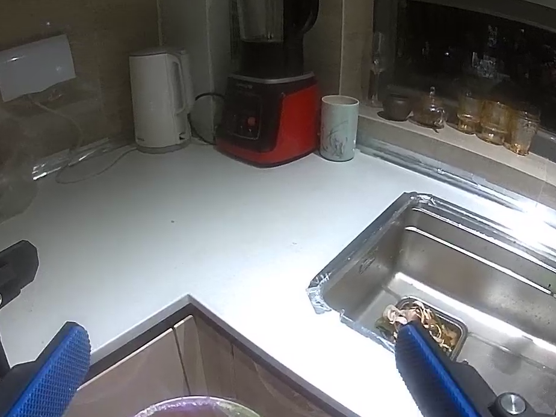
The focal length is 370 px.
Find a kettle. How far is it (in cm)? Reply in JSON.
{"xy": [160, 79], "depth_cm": 80.9}
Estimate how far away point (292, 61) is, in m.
0.74
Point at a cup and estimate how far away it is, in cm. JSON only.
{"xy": [340, 111], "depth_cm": 75.9}
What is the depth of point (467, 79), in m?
0.76
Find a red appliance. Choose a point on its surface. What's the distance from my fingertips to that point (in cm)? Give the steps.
Where the fingertips would meet: at (244, 323), depth ≈ 12.9 cm
Red appliance: at (271, 119), depth ≈ 76.2 cm
Ahead = object depth − fingertip depth = 76.2 − 12.9 = 63.3 cm
Right of the fingertips ≈ 6.1 cm
Down from the fingertips ≈ -25.0 cm
Total distance = √(ahead² + right² + down²) = √(63.3² + 6.1² + (-25.0)²) = 68.3 cm
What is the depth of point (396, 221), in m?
0.66
